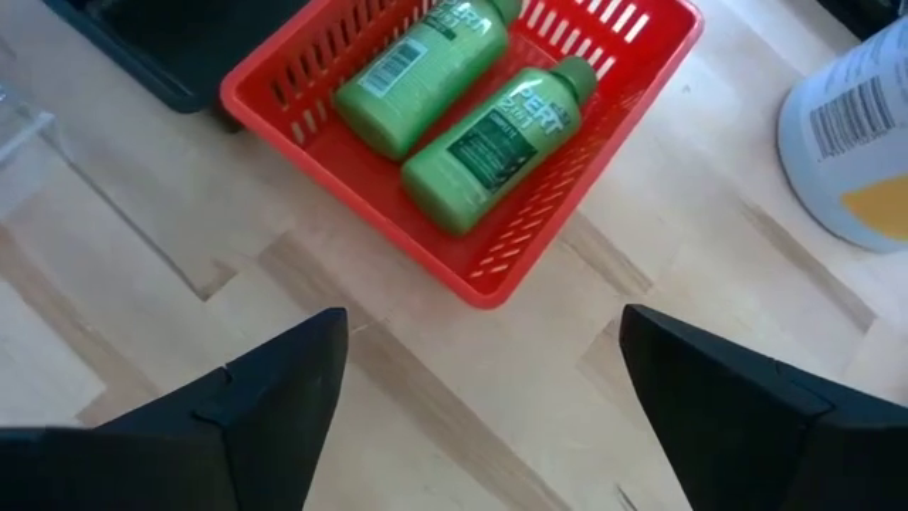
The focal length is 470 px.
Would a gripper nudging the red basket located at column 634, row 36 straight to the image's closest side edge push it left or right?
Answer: right
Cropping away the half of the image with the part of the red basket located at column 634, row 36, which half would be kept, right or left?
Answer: left
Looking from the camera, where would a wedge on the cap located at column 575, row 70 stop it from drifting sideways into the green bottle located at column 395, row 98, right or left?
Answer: left
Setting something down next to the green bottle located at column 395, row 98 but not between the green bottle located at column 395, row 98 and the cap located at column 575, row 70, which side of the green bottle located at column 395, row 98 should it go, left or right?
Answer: left
